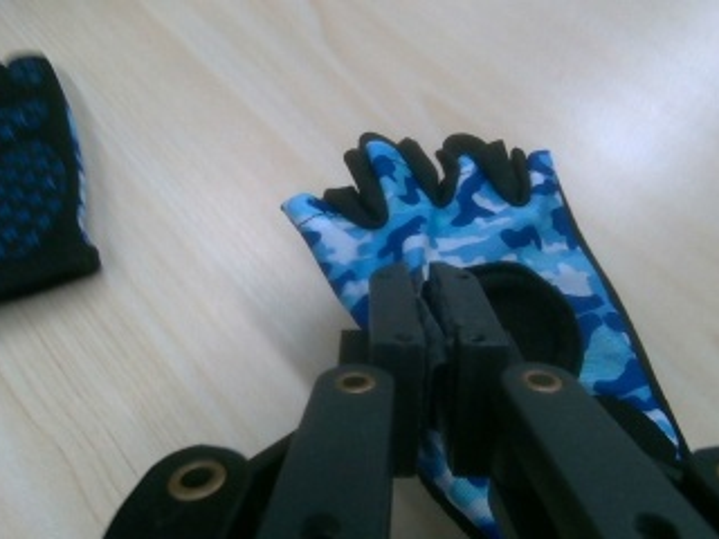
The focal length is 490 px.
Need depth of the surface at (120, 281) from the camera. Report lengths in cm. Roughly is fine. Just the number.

16

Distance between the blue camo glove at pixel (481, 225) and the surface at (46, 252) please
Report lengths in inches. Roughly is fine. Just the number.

5

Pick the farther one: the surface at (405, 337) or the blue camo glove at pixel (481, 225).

blue camo glove at pixel (481, 225)

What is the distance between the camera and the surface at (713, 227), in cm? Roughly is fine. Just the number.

20

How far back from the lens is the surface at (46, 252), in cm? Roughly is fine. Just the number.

15

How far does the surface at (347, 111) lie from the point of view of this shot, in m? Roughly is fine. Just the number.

0.21

